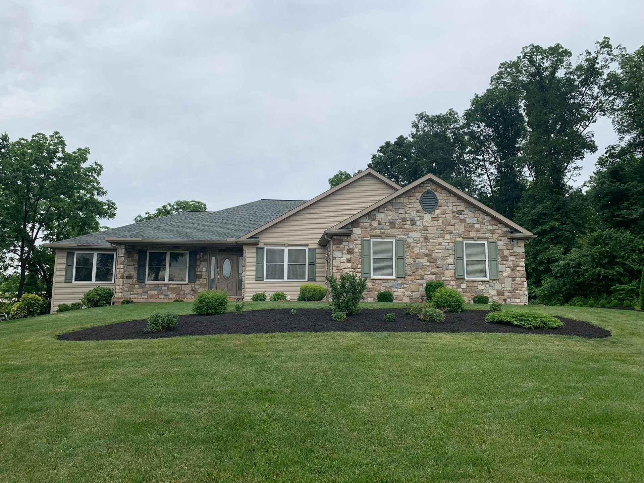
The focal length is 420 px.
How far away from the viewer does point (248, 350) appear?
8.10 metres

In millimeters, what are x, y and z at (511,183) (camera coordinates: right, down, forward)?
(15757, -4779, 34656)

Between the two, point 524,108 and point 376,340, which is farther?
point 524,108

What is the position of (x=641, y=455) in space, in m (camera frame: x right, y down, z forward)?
(3.01, 2.02, 3.93)

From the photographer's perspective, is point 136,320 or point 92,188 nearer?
point 136,320

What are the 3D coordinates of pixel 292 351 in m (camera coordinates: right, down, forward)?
(-0.55, 2.10, 7.97)

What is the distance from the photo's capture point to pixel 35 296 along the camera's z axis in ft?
60.1

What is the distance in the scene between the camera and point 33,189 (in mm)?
24938

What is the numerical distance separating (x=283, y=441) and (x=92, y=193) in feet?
90.7

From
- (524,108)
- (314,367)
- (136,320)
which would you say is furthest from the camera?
(524,108)

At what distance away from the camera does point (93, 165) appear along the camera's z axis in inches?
1065

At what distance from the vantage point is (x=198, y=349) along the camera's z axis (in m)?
8.28

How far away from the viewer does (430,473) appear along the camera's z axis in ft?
11.8

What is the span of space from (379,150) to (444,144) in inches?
227

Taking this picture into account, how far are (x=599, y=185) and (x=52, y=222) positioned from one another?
1266 inches

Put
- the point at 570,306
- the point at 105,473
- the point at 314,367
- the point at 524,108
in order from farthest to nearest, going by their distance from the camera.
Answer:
the point at 524,108
the point at 570,306
the point at 314,367
the point at 105,473

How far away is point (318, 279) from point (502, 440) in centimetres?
1448

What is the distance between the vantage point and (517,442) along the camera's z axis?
422 centimetres

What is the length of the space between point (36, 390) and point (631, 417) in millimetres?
7690

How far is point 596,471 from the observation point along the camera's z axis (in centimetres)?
365

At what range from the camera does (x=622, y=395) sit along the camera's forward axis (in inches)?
220

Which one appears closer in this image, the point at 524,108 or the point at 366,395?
the point at 366,395

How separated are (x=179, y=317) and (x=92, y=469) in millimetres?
8982
